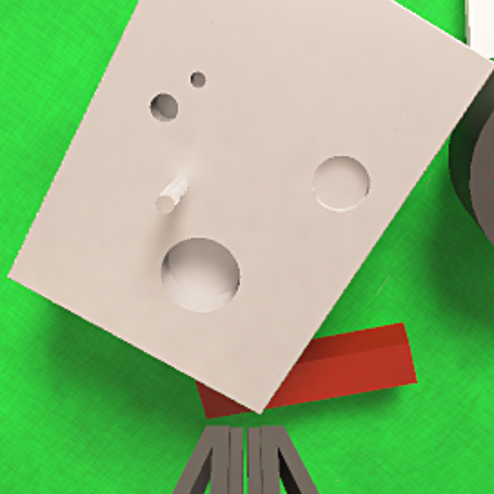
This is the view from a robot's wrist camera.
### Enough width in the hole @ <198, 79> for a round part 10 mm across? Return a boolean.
false

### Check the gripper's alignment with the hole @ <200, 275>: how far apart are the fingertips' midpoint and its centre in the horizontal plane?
44 mm

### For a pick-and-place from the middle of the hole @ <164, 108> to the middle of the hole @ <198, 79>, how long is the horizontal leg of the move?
17 mm

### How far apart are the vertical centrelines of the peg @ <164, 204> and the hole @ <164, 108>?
30 mm

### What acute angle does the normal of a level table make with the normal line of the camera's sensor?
20 degrees

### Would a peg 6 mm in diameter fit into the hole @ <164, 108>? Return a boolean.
true

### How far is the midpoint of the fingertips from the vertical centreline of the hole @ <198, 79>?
60 mm

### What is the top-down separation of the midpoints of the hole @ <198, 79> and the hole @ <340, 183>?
67 mm

